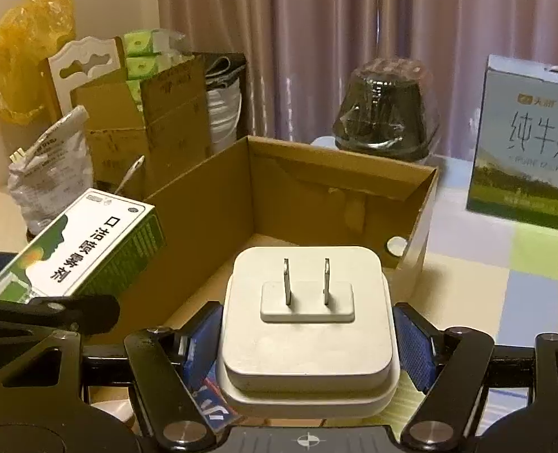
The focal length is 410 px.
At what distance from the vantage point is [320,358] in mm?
109

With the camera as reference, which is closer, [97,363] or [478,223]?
[97,363]

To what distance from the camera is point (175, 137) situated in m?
1.226

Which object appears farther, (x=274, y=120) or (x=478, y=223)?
(x=274, y=120)

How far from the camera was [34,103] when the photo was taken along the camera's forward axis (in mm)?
1210

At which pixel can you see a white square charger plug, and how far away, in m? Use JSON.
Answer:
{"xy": [306, 327], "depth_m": 0.119}

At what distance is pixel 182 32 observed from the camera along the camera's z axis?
68.37 inches

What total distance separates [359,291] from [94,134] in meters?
1.166

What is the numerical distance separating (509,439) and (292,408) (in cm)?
6.6

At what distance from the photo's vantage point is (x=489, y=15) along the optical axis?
115.4 cm

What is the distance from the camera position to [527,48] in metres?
1.148

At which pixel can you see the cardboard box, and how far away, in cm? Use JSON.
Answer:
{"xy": [343, 181], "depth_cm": 41.7}

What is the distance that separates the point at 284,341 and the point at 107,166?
1172 mm

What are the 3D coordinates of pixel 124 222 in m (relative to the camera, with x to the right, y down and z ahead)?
(-0.079, -0.001, 0.205)

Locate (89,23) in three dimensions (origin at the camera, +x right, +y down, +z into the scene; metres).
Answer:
(-0.822, -0.849, 1.505)

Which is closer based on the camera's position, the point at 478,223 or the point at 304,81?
the point at 478,223

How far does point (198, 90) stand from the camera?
1330 millimetres

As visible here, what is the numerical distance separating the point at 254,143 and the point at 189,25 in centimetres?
156.1

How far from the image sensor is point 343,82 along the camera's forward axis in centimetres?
152.3
